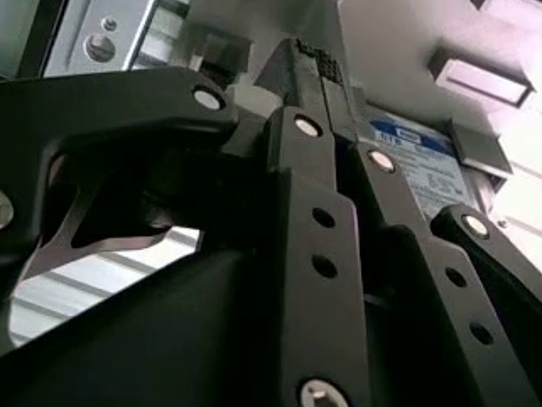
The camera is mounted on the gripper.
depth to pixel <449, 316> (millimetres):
88
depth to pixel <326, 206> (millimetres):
99
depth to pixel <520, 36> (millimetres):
370
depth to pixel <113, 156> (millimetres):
100
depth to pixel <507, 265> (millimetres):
114
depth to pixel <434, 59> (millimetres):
380
